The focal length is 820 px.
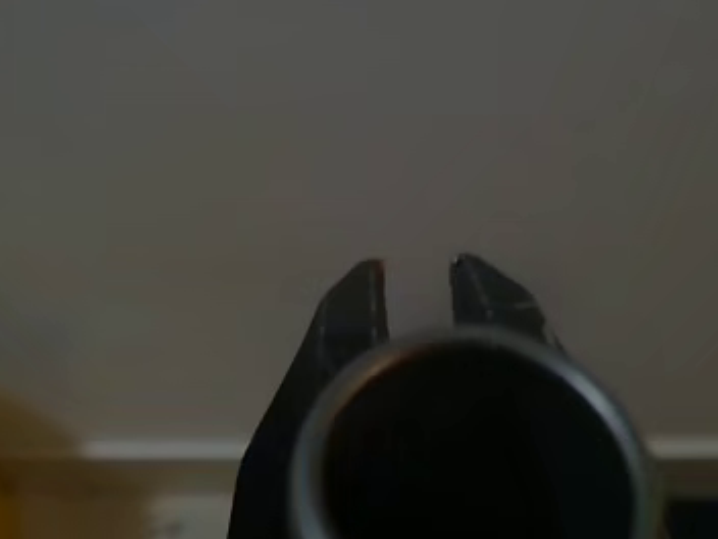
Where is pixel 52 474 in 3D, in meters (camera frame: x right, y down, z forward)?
(-0.302, 0.201, 0.818)

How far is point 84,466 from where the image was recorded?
806 millimetres

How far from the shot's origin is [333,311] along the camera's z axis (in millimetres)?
79

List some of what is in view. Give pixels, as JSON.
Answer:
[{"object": "round-ended pole", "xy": [470, 507]}]

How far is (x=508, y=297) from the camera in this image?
0.082 m

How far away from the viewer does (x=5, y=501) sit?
0.795m

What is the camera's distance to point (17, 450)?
80.2 centimetres

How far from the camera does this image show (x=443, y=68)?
0.455m

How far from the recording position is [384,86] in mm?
465

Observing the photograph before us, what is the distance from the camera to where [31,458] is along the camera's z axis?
804 mm
